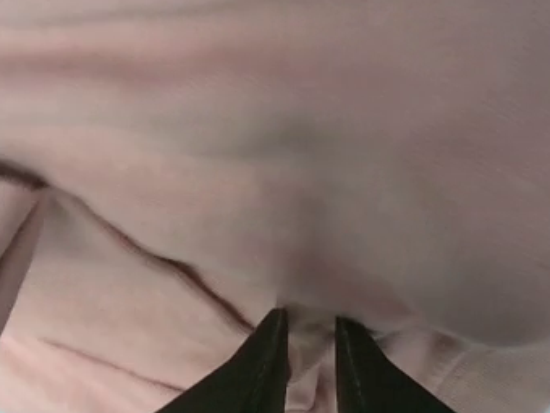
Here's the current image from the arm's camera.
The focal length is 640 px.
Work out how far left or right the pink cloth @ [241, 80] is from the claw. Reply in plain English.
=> I need to move sideways to line up with the pink cloth @ [241, 80], and the move is 11 mm to the left.
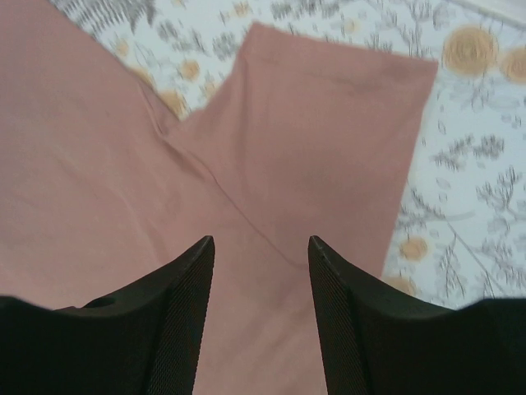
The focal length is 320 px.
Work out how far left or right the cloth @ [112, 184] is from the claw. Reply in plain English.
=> I need to move sideways to line up with the cloth @ [112, 184], and the move is 147 mm to the left.
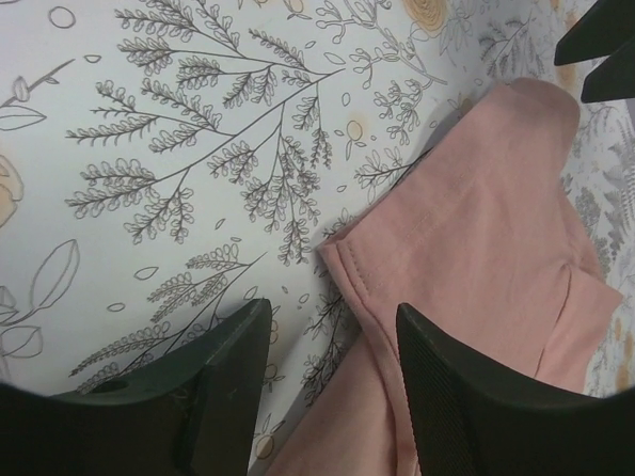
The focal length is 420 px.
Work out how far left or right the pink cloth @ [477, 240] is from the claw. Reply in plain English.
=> I need to move sideways to line up with the pink cloth @ [477, 240], and the move is 69 mm to the right.
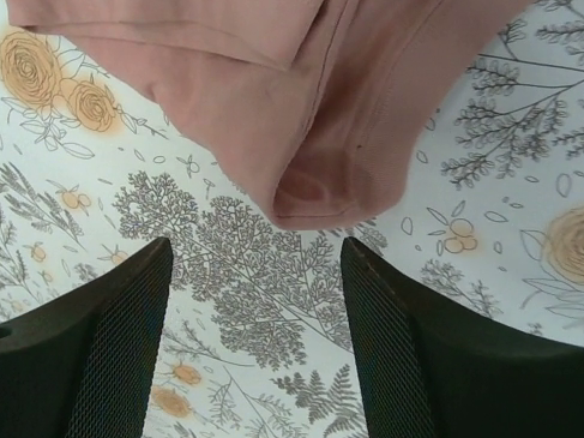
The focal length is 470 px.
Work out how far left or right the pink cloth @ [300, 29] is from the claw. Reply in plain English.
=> I need to move sideways to line up with the pink cloth @ [300, 29], and the move is 15 mm to the right.
